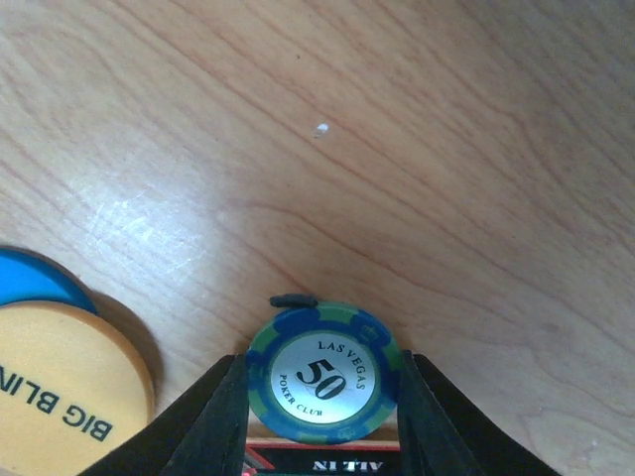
What's the depth of the orange disc at [60, 387] in this frame? A rough figure will do.
Answer:
9 centimetres
Could you estimate how far point [504, 110] is from the camera? A rough figure will do.
Answer:
8 centimetres
Depth reading at point [476, 203]? A rough figure will do.
Answer:
9 centimetres
Estimate how far from the lens point [457, 178] is. A rough figure will do.
Answer:
9 centimetres
So how far away from us is point [18, 417] in this picture? A rough figure will do.
Answer:
9 centimetres
